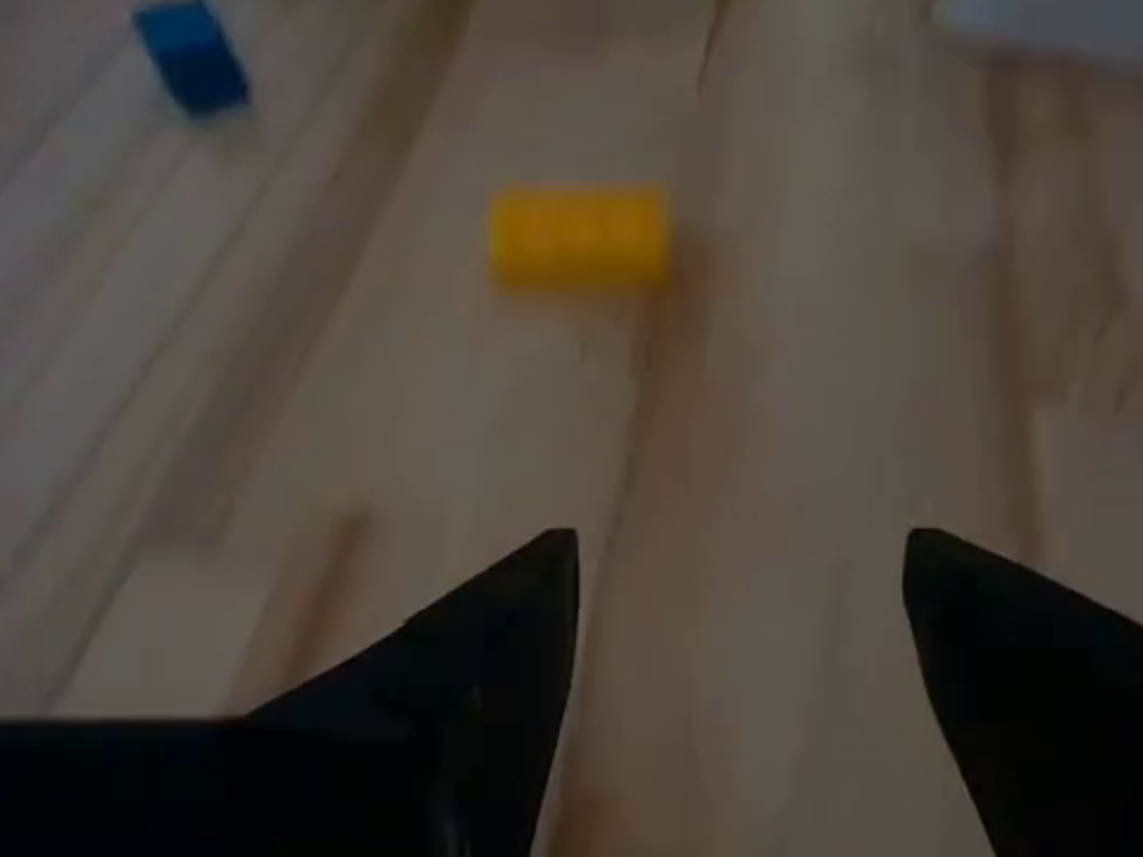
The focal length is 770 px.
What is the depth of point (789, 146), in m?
0.337
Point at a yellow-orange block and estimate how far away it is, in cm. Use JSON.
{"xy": [575, 236], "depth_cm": 27.5}
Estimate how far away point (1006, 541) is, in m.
0.247
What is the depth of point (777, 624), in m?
0.228
